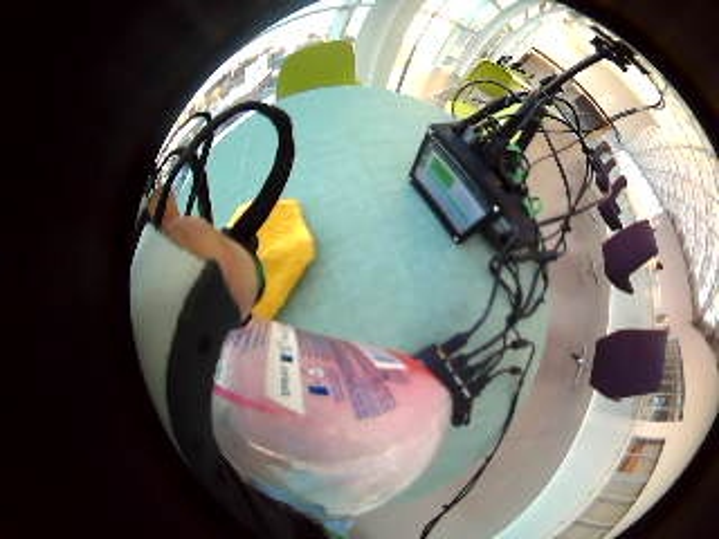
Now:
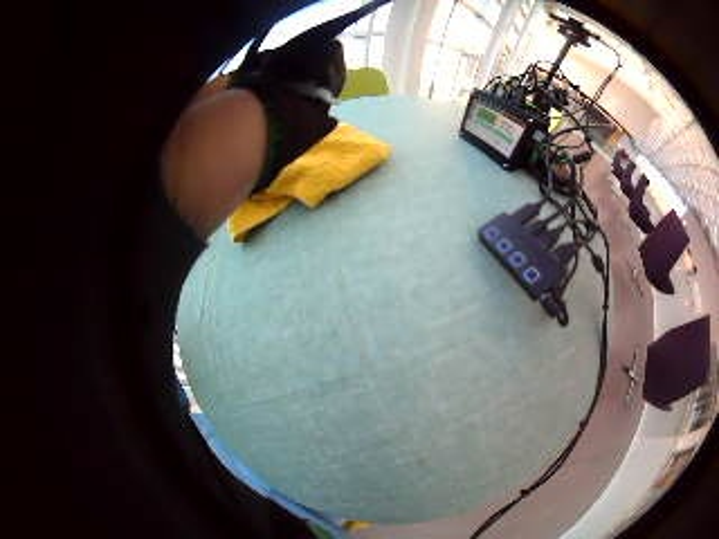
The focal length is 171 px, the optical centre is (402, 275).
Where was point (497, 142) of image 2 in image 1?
[450, 211]
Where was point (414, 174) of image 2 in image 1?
[347, 276]
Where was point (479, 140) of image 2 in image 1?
[431, 197]
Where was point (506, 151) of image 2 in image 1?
[459, 225]
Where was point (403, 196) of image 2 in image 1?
[336, 315]
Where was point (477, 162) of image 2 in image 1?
[424, 239]
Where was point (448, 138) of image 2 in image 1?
[396, 187]
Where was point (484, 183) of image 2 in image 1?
[424, 278]
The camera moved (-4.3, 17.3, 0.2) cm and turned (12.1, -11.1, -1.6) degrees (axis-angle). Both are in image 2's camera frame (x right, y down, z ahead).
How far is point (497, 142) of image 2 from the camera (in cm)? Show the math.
In image 1: (450, 211)
Lens distortion: too large to triangulate
Depth ≈ 19.8 cm
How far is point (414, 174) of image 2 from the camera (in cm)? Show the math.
In image 1: (347, 276)
Lens distortion: too large to triangulate
Depth ≈ 19.9 cm
